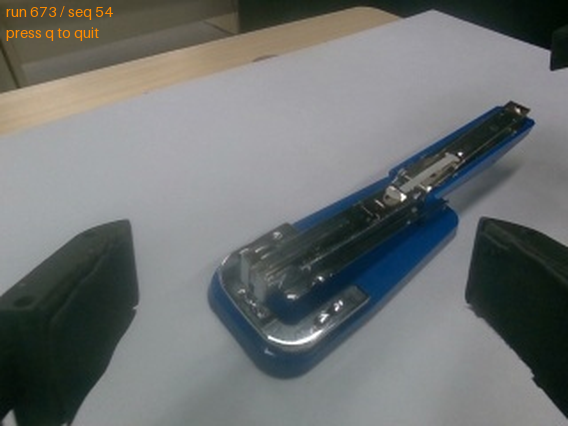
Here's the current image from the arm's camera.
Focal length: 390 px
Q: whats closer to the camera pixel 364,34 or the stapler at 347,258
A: The stapler at 347,258.
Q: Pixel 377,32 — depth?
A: 41.4 cm.
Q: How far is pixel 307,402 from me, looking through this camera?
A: 14.5 cm.
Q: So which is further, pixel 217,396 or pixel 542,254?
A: Pixel 217,396.
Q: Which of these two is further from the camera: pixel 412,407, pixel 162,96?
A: Pixel 162,96.
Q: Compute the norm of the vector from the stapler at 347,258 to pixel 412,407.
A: 6.1 cm.
